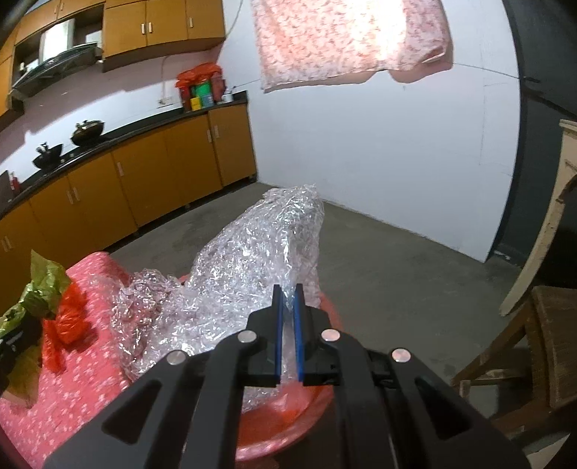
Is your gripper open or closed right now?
My gripper looks almost closed, with its two black fingertips close together.
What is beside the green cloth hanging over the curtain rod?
No green cloth there; the one hanging is pink.
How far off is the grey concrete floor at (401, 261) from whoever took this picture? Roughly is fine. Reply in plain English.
Along the camera's viewing axis, the grey concrete floor at (401, 261) is 100cm out.
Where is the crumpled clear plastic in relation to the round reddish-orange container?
In the container, sticking out above it.
